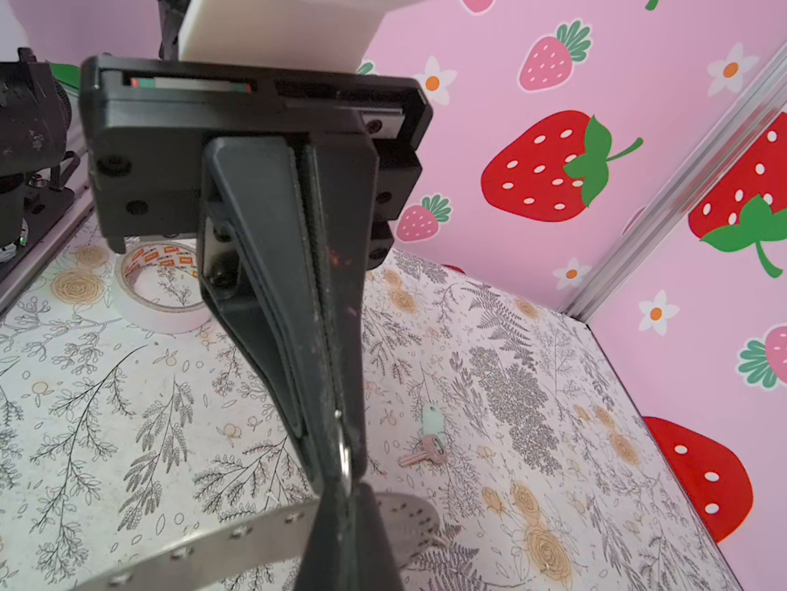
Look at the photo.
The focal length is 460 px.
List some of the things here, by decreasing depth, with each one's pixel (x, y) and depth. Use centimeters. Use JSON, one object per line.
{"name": "small green object", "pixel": [591, 167], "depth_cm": 68.6}
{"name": "small green object", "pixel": [575, 37], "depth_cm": 59.8}
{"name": "small green object", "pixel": [753, 365], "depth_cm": 54.5}
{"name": "small green object", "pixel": [432, 418], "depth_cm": 45.3}

